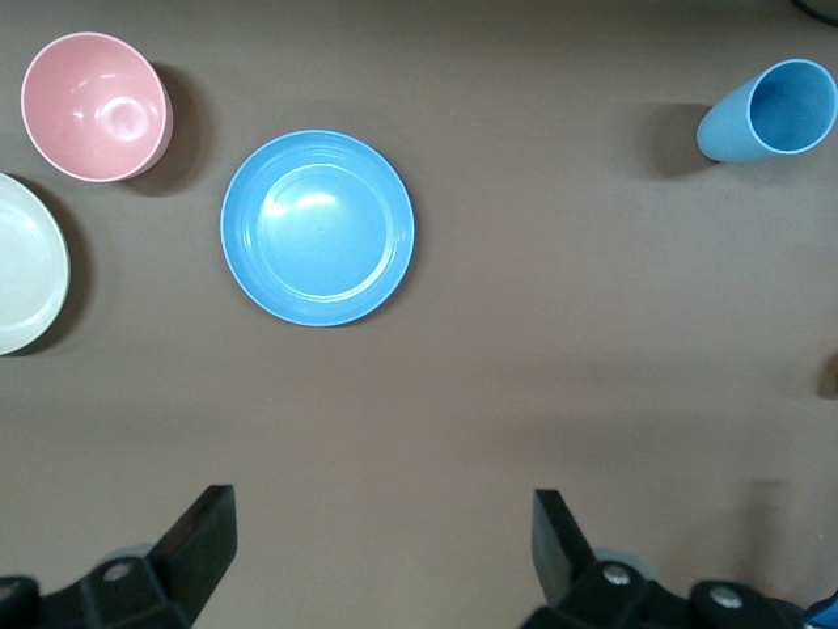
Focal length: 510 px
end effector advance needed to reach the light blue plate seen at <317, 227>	15.4 inches
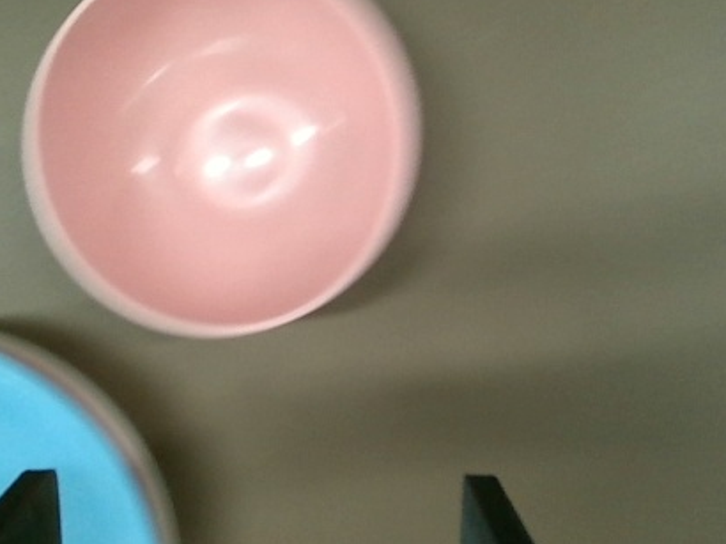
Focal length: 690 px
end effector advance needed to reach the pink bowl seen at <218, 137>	5.1 inches
